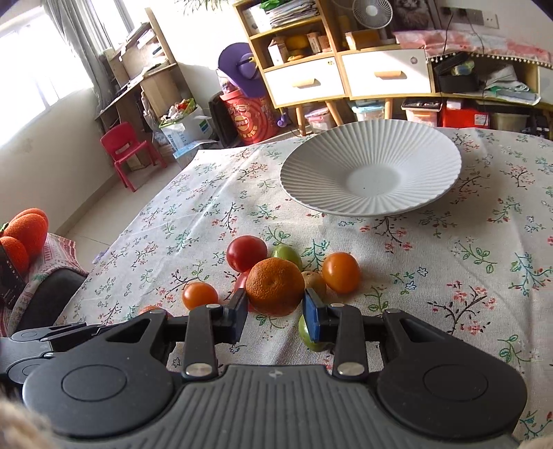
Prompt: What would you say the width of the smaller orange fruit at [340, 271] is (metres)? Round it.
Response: Roughly 0.03 metres.

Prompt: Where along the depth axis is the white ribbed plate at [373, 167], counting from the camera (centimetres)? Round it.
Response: 30 centimetres, roughly.

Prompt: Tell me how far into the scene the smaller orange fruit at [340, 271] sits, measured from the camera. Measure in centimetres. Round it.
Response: Roughly 19 centimetres.

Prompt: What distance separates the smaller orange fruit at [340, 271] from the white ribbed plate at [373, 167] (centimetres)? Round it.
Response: Looks like 17 centimetres.

